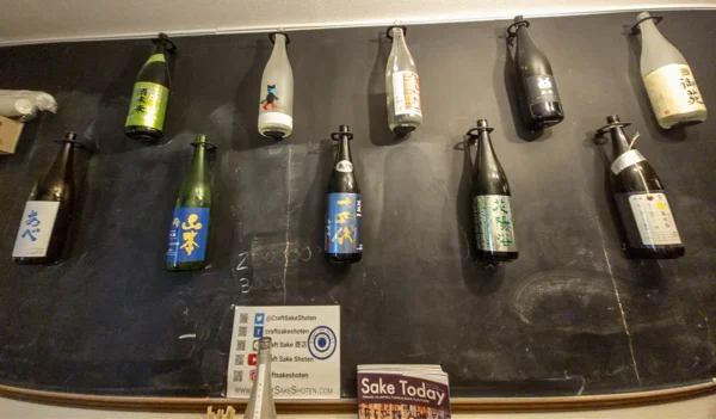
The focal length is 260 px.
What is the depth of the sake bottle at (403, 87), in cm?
87.8
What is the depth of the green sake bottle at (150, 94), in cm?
94.7
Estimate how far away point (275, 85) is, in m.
0.948
